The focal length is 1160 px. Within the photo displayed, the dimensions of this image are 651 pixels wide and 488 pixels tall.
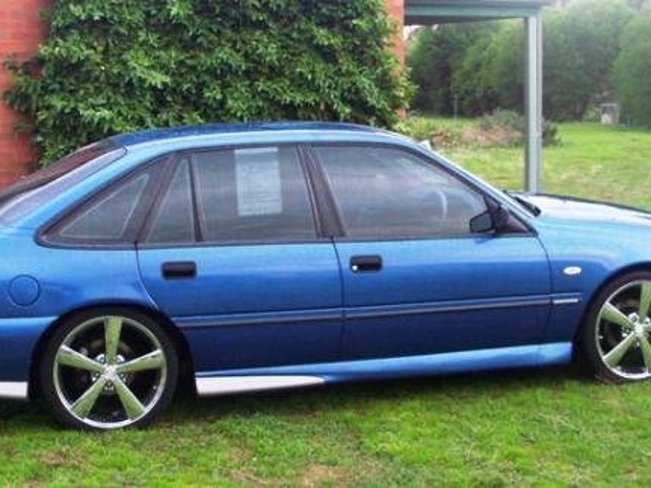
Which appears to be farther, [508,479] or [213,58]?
[213,58]

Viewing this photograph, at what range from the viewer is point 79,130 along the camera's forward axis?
9.75 m

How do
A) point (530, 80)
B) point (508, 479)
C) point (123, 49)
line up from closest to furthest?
point (508, 479)
point (123, 49)
point (530, 80)

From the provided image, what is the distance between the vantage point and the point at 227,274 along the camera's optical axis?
5.25 meters

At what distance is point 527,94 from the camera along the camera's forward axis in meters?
12.2

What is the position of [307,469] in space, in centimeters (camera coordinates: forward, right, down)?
(479, -8, 93)

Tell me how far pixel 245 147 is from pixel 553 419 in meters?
1.94

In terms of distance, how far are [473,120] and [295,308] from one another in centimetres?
3315

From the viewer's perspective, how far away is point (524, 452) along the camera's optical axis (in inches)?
194

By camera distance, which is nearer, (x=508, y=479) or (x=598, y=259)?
(x=508, y=479)

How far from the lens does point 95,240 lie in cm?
522

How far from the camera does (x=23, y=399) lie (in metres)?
5.12

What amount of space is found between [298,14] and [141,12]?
1.38 metres

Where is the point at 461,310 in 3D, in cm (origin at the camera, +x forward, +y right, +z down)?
(556, 65, 32)

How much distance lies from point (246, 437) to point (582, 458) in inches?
57.8

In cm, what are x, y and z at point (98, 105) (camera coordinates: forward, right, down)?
(957, -188, -115)

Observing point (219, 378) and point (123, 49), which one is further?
point (123, 49)

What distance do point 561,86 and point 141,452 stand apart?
1374 inches

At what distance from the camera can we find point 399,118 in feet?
35.1

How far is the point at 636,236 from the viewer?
5913 millimetres

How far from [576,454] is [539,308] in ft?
3.13

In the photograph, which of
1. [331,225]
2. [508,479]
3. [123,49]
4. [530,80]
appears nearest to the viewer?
[508,479]

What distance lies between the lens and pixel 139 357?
5.23 m
